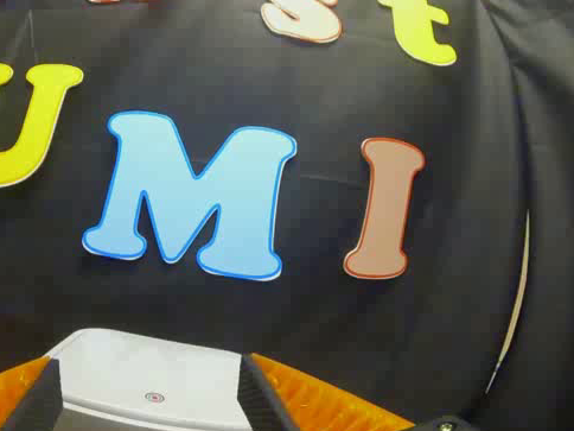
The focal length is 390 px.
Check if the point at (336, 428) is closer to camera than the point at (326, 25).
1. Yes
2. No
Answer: 1
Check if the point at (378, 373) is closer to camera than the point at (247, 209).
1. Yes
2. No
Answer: 2
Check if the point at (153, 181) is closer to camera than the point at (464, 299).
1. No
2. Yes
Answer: 2
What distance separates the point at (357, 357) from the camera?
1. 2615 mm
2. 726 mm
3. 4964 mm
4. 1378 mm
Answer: 2
